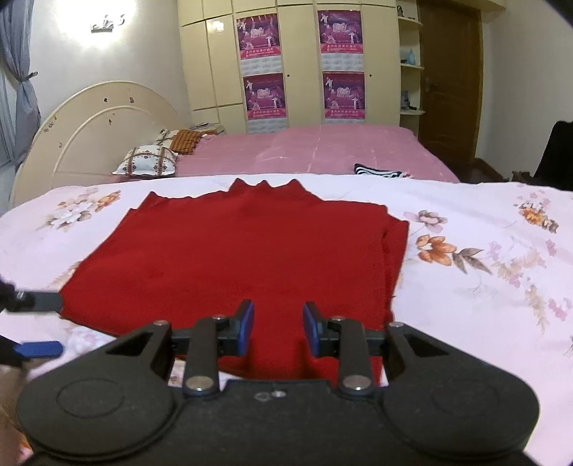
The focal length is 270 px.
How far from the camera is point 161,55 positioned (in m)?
1.719

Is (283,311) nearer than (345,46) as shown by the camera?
Yes

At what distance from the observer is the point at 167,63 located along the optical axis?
182.5cm

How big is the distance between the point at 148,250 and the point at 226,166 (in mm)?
1186

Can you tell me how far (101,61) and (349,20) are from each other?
199.9cm

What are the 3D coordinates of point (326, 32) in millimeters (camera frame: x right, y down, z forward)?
(395, -1875, 1772)

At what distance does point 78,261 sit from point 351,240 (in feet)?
1.269

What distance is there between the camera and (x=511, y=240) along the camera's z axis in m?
0.258

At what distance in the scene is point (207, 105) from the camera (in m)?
2.342

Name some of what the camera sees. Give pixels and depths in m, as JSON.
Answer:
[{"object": "red garment", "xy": [229, 251], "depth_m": 0.293}, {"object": "floral sheet", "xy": [484, 221], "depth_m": 0.298}]

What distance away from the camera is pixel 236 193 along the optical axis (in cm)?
39.7

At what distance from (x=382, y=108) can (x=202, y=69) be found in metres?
1.756

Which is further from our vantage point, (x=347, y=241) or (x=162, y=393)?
(x=347, y=241)

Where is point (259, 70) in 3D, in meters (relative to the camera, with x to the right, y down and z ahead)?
(-0.204, -1.618, 2.084)

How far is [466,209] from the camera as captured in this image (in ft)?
1.072

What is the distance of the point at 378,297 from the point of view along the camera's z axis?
0.202 metres

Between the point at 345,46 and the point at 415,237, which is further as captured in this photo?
the point at 345,46

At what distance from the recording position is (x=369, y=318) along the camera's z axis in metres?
0.169
